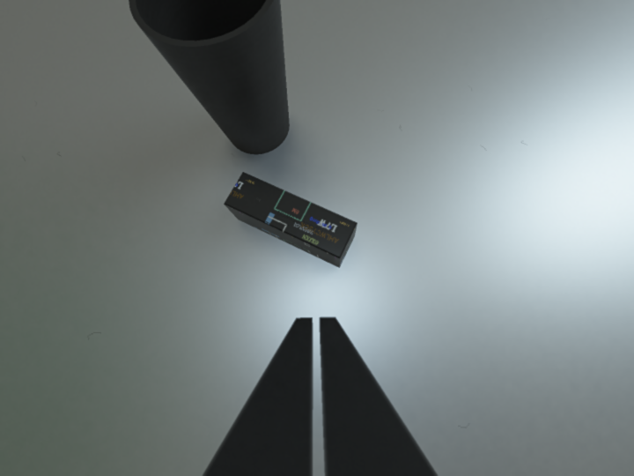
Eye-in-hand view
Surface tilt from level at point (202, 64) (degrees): 85
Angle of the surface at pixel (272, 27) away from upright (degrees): 6
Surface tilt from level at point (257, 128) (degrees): 84
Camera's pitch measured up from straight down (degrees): 16
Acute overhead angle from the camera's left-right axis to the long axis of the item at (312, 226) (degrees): 26
